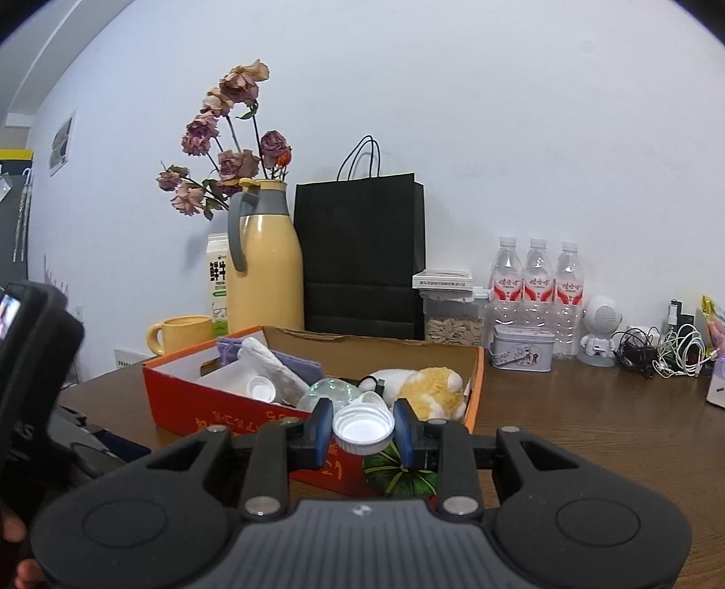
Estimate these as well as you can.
The white bottle cap @ (363, 428) is how far from the black paper bag @ (360, 253)? Roughly is fine. Tell me briefly. Answer: approx 503 millimetres
The spot at (289, 232) is how far from the spot at (371, 252)? Roughly is fine. Tell me briefly. Answer: approx 149 millimetres
The spot at (630, 340) is how far from the spot at (412, 423)? Roughly is fine. Tell me briefly. Answer: approx 628 millimetres
The spot at (514, 332) is how far from the spot at (268, 409)? Roughly is fine. Tell me briefly. Answer: approx 427 millimetres
the depth at the white bottle cap @ (363, 428)? Roughly is fine. Tell me briefly. Answer: Close to 124 millimetres.
Work out which of the black paper bag @ (360, 253) and the spot at (412, 423) is closer to the camera. Tell me briefly. Answer: the spot at (412, 423)
What's the depth to the spot at (254, 147)? Roughly is fine. Tell me briefly. Answer: 744 millimetres, roughly.
